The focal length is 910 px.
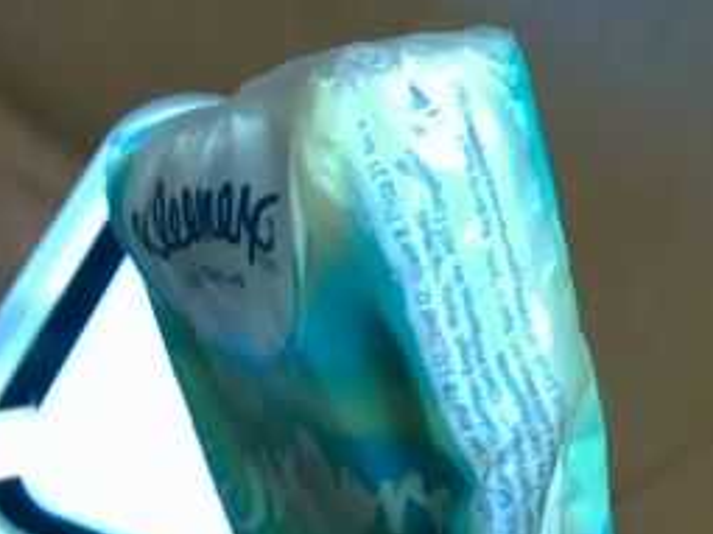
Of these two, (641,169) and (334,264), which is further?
(641,169)

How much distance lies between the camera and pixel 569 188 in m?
0.229

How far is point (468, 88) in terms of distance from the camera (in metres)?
0.081

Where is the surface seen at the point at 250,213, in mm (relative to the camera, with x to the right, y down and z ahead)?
(-9, -5, 82)

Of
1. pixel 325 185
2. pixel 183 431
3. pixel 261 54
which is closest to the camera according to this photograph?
pixel 325 185

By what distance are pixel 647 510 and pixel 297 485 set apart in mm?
227

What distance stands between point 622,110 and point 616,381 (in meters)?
0.088

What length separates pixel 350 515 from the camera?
91mm

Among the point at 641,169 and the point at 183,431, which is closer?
the point at 183,431

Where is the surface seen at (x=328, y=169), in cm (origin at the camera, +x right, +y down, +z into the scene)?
(-0.2, -0.8, 7.6)

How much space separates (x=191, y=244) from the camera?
0.292 ft

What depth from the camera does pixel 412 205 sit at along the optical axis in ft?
0.253

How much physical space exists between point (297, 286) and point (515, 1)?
14.5cm

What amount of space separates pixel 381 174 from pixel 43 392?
0.336 ft

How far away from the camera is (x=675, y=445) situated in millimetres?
266

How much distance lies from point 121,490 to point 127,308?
32 mm

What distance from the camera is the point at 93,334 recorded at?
0.541ft

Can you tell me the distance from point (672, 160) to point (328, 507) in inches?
5.98

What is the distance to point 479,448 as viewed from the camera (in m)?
0.080

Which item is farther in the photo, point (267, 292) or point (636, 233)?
point (636, 233)

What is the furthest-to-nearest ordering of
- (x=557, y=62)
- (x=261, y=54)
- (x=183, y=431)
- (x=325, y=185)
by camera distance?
1. (x=261, y=54)
2. (x=557, y=62)
3. (x=183, y=431)
4. (x=325, y=185)

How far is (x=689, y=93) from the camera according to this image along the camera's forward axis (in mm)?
200

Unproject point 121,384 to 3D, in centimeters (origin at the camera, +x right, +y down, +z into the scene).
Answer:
(-3.9, 2.0, 16.4)
